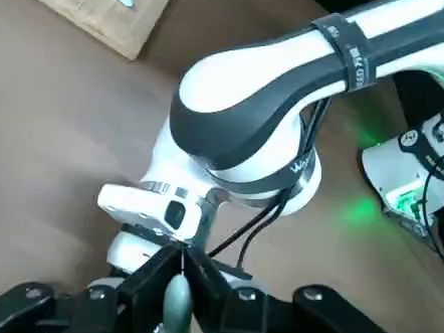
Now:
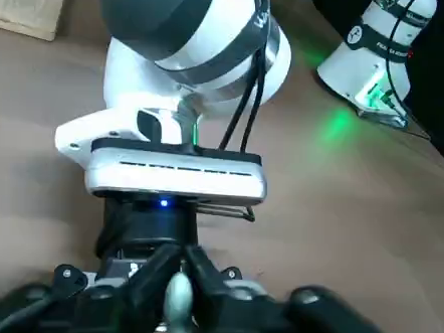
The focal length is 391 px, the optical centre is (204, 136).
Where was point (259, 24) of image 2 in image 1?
[294, 169]
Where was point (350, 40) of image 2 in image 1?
[403, 141]
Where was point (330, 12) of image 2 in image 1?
[403, 90]
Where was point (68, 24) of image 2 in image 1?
[153, 43]
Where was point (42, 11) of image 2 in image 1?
[134, 29]
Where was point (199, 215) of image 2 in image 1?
hidden
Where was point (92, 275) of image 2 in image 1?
hidden
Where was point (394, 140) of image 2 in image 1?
[407, 248]
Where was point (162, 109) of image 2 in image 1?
[192, 192]
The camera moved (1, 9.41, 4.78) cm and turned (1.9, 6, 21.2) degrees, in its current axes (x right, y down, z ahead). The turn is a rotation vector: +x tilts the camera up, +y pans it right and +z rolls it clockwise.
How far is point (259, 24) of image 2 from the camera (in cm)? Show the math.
Match in image 1: (294, 169)
Lens distortion: small
With the camera's turn undone = (294, 169) rotated by (-1.9, -6, -21.2) degrees = (261, 154)
Shift in y = 154 − 24 = 130 px
Pixels from centre = 154 − 136 = 18 px
Depth = (focal length × move down − pixels from centre × move ahead) ÷ shift = (391 × 9.41 − 18 × 4.78) ÷ 130 = (3679.31 − 86.04) ÷ 130 = 3593.27 ÷ 130 = 27.6 cm
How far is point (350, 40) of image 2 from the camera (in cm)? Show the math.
Match in image 1: (403, 141)
Lens distortion: small
With the camera's turn undone = (403, 141) rotated by (-1.9, -6, -21.2) degrees = (346, 91)
Shift in y = 91 − 40 = 51 px
Pixels from centre = 91 − 136 = -45 px
Depth = (focal length × move down − pixels from centre × move ahead) ÷ shift = (391 × 9.41 − (-45) × 4.78) ÷ 51 = (3679.31 − (-215.1)) ÷ 51 = 3894.41 ÷ 51 = 76.4 cm
